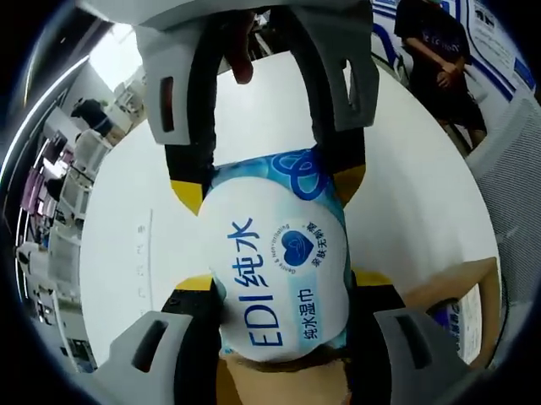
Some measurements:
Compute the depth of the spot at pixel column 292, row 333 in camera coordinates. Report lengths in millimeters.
about 69 millimeters
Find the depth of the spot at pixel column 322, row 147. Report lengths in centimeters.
about 8.4 centimeters
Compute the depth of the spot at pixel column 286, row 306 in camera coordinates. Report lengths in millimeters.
about 73 millimeters
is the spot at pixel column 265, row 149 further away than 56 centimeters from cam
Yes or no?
no
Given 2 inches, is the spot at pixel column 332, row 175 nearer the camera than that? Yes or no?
no
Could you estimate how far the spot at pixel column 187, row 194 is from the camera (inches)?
about 3.8 inches
